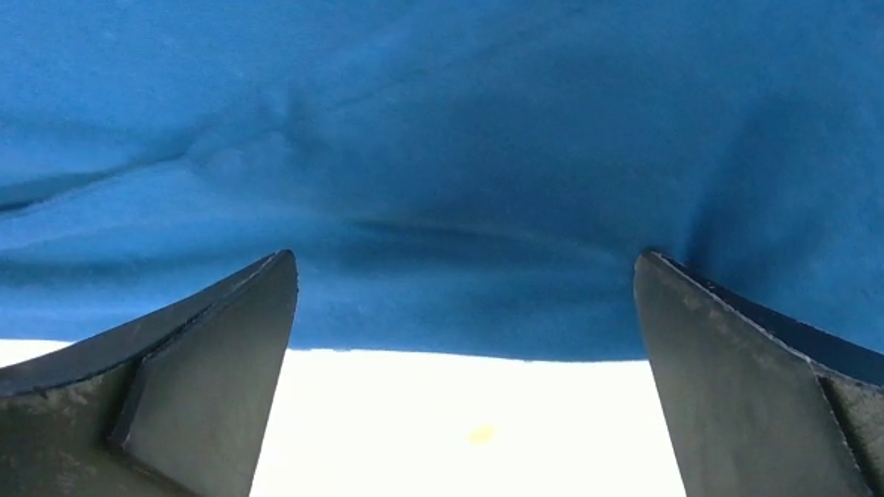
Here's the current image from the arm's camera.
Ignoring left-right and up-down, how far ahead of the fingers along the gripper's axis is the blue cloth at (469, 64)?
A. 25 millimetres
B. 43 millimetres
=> A
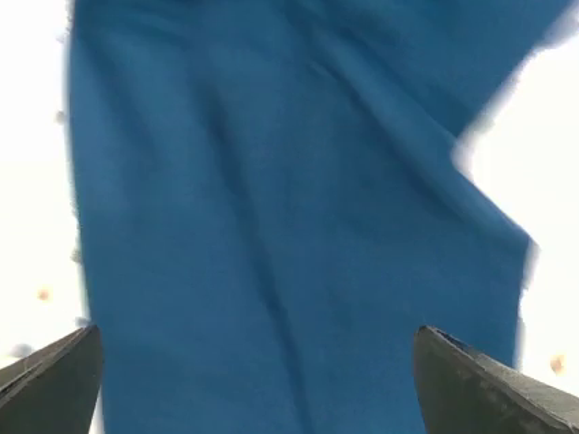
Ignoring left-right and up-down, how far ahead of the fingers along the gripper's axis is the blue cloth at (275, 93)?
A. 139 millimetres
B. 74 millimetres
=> A
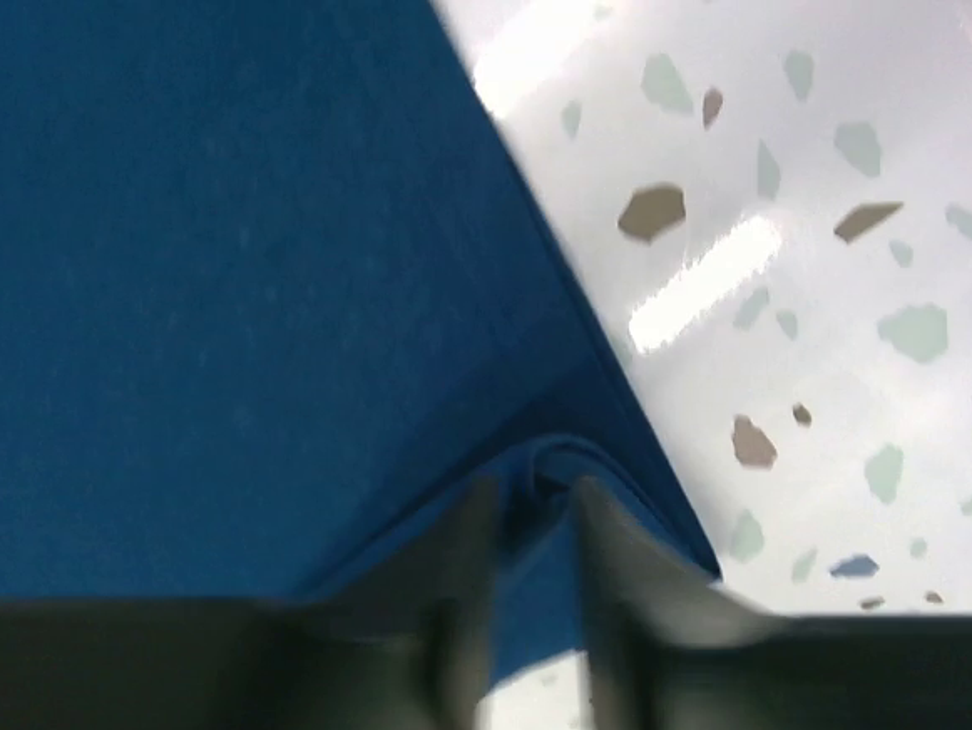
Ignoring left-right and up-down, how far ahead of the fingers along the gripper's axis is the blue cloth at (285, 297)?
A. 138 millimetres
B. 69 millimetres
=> B
